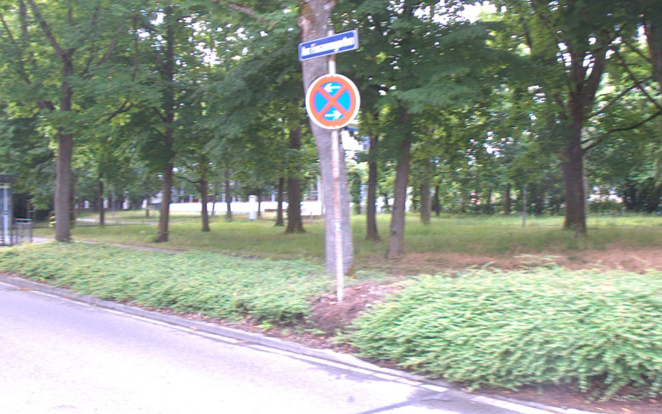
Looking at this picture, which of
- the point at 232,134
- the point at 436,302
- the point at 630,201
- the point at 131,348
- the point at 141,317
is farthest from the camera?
the point at 630,201

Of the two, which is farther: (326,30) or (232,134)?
(232,134)

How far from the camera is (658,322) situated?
5416mm

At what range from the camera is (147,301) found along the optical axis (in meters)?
10.9

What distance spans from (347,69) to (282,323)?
7.13m

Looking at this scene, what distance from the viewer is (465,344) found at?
19.8 ft

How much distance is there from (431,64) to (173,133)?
569 inches

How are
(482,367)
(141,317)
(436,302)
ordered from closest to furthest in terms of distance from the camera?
(482,367) < (436,302) < (141,317)

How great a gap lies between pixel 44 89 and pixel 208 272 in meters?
8.76

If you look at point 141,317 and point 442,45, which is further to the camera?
point 442,45

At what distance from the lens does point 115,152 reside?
2860 centimetres

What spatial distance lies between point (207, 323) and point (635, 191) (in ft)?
132

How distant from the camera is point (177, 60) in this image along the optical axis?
2929cm

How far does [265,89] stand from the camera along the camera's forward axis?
658 inches

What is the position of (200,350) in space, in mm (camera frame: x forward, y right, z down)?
(8108, -1492, 1565)

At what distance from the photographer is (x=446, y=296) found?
266 inches

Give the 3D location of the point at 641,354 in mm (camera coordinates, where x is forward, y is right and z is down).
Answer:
(5238, 2384, 1080)

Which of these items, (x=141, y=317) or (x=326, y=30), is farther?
(x=141, y=317)

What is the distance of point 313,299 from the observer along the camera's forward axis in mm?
8311

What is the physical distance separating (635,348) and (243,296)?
561cm

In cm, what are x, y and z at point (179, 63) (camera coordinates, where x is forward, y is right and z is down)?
(2932, -627, -567)

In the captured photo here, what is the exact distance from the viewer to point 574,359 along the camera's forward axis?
548 cm

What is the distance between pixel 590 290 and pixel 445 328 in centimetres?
132
